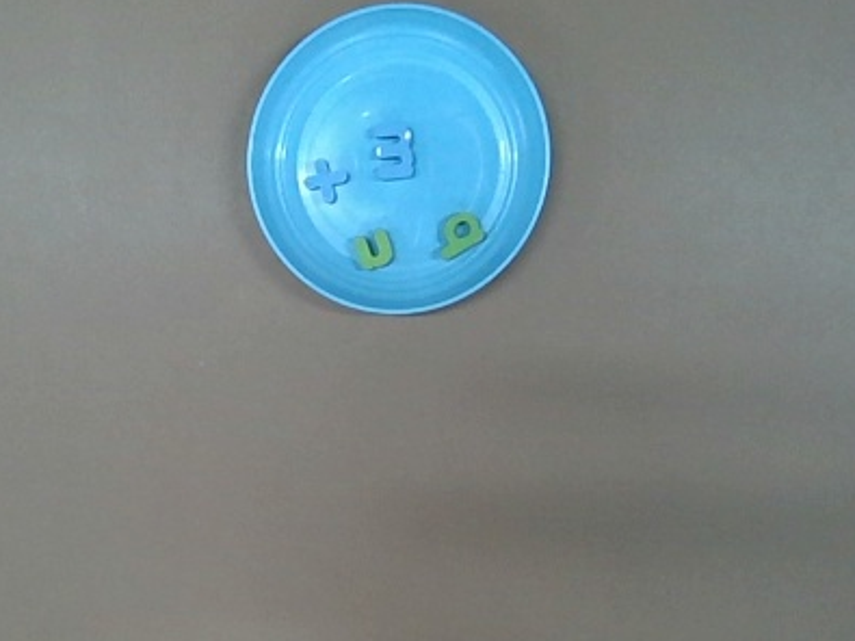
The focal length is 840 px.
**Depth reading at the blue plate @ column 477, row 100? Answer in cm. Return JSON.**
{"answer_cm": 55.8}

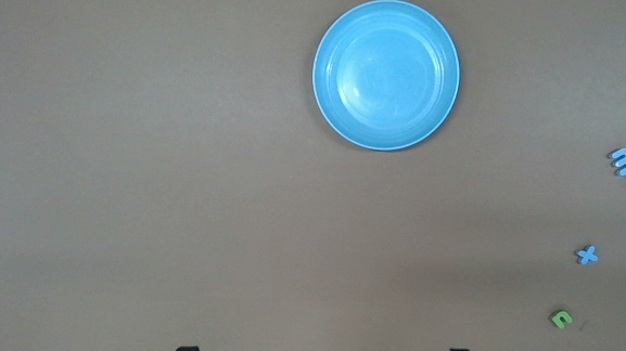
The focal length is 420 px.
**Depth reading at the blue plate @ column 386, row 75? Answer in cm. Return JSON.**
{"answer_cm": 58.8}

